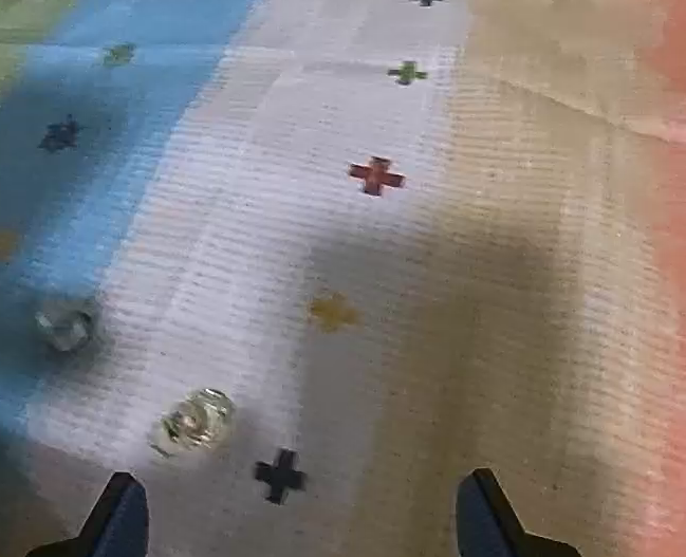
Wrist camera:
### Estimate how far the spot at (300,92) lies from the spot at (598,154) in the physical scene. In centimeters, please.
~12.5 cm

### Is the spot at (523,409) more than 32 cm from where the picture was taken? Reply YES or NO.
NO

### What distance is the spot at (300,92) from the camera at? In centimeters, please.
~26.6 cm

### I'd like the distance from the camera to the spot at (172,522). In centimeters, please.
~17.6 cm

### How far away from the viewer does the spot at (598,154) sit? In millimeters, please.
~244 mm

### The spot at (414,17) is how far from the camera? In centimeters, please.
~29.3 cm

